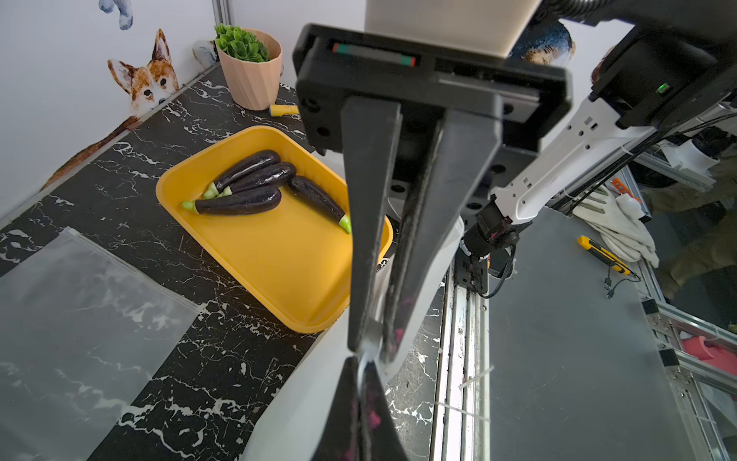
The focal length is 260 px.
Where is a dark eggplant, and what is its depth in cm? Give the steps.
Location: (262, 159)
Endpoints: (207, 189), (276, 152)
Apparent size = √((276 - 207)² + (189 - 152)²) = 78 px
Actual size ≈ 14.5 cm
Distance = focal length × actual size / apparent size = 260 × 14.5 / 78 = 48.3 cm
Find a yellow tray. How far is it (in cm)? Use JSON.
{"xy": [285, 252], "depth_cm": 46.6}
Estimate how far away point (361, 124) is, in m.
0.088
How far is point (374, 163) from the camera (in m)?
0.086
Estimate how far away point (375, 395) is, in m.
0.075
